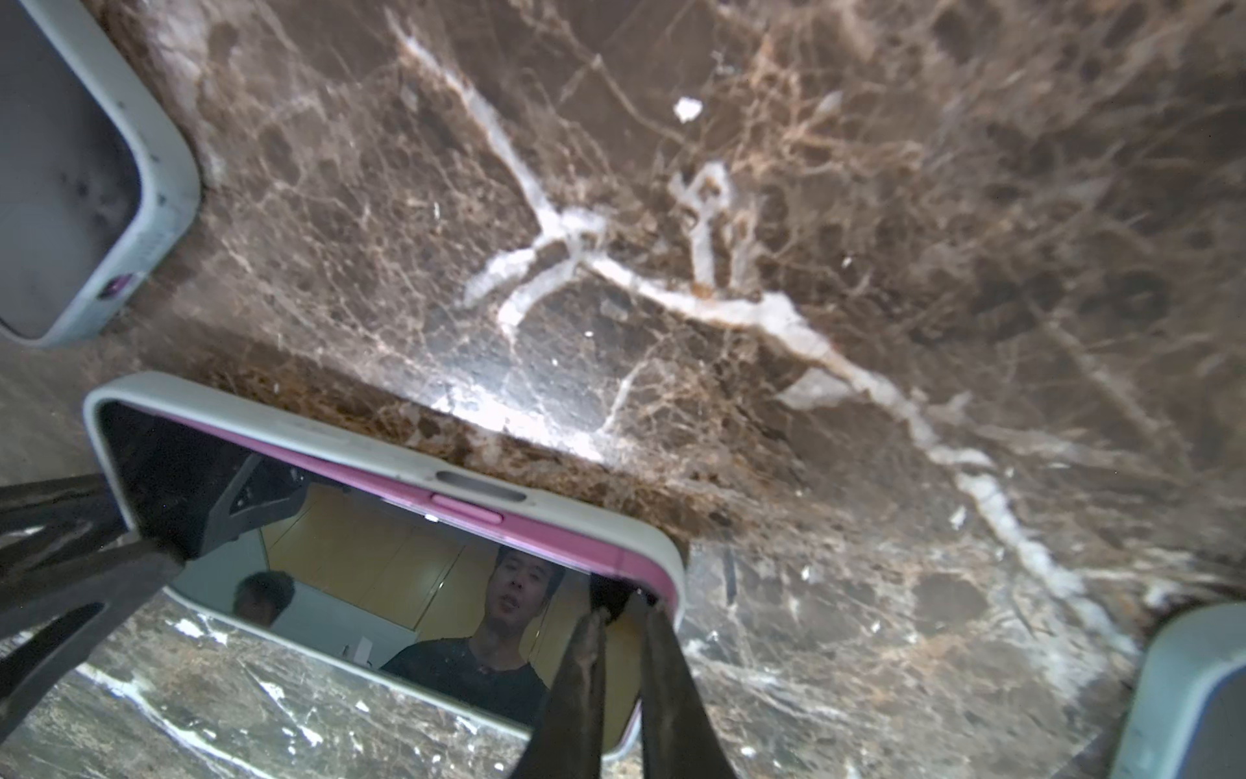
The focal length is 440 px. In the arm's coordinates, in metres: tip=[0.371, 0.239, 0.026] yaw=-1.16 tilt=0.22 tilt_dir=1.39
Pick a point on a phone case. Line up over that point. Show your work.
Phone case: at (586, 537)
Where the gripper would land: (622, 617)
Gap right in the image ≈ -0.008 m
Gap up in the image ≈ 0.017 m
Image right, in the arm's axes = (cos(yaw), sin(yaw)) = (cos(-1.16), sin(-1.16)) = (0.399, -0.917)
Image up, in the arm's axes = (-sin(yaw), cos(yaw)) = (0.917, 0.399)
Move = gap right * image right + gap up * image up = -0.008 * (0.399, -0.917) + 0.017 * (0.917, 0.399) = (0.012, 0.014) m
Target = tip + move = (0.371, 0.239) + (0.012, 0.014) = (0.383, 0.253) m
Length of the move = sqrt(0.012^2 + 0.014^2) = 0.018 m
Lined up already (within 0.02 m)? 0.018 < 0.02, so yes
